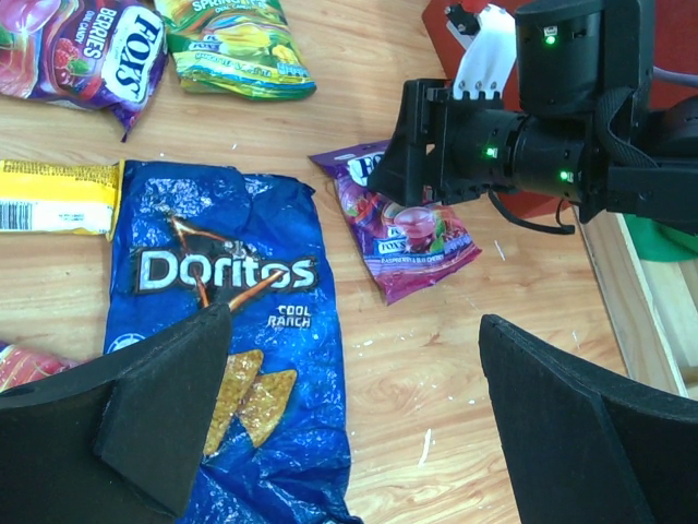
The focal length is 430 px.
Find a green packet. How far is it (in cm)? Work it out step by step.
Pixel: (231, 46)
Endpoints: (169, 50), (298, 50)
Apparent size = 298 - 169 = 129 px
Real size: about 12.1 cm
Distance from the camera = focal length * real size / apparent size = 430 * 12.1 / 129 = 40.3 cm
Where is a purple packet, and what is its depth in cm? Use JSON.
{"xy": [412, 246], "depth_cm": 42.1}
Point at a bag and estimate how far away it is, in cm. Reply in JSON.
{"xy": [207, 235], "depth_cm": 33.6}
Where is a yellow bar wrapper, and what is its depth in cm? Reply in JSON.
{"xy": [45, 197], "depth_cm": 29.0}
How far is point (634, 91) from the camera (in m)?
0.23
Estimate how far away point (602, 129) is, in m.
0.25
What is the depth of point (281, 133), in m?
0.42
